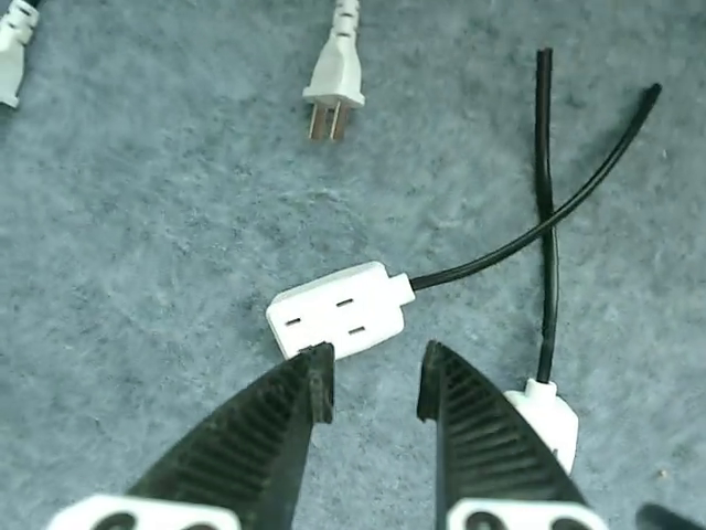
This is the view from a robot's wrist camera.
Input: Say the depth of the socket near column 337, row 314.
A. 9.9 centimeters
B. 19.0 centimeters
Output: B
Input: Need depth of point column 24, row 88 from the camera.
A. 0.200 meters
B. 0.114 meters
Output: A
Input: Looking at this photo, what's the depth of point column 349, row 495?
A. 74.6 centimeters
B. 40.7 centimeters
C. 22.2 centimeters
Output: C
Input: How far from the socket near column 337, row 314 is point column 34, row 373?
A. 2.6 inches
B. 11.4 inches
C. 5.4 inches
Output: C
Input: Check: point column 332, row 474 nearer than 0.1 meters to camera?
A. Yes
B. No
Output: B
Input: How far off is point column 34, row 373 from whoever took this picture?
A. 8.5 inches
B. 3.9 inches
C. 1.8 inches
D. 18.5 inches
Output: A
